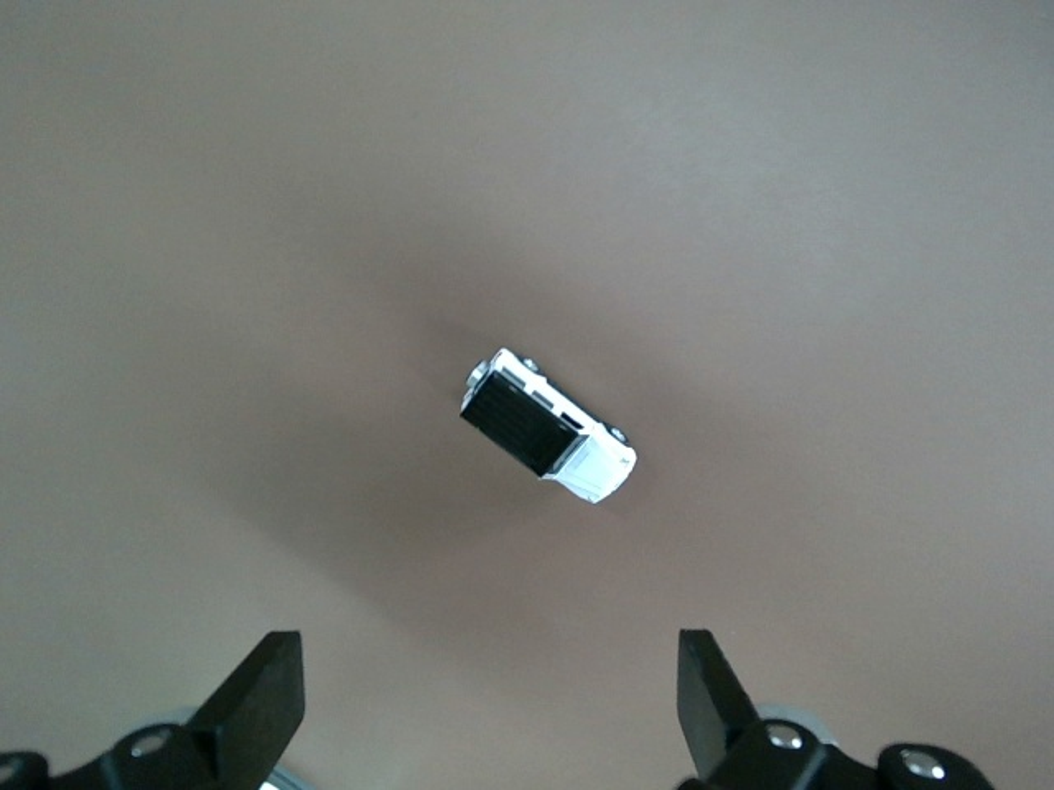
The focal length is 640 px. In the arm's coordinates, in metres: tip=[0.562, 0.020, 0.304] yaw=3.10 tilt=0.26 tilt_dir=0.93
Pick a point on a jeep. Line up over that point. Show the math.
Jeep: pixel (547, 427)
Going straight down, the gripper lands at: (581, 360)
Error right in the image ≈ -0.020 m
Error up in the image ≈ -0.034 m
Image right, in the arm's axes = (cos(yaw), sin(yaw)) = (cos(3.10), sin(3.10)) = (-0.999, 0.042)
Image up, in the arm's axes = (-sin(yaw), cos(yaw)) = (-0.042, -0.999)
Move = error right * image right + error up * image up = -0.020 * (-0.999, 0.042) + (-0.034) * (-0.042, -0.999) = (0.021, 0.033) m
Target = tip + move = (0.562, 0.020) + (0.021, 0.033) = (0.583, 0.053) m
Length of the move = sqrt(0.021^2 + 0.033^2) = 0.039 m
Lined up before moving (within 0.02 m)? 0.039 >= 0.02, so no
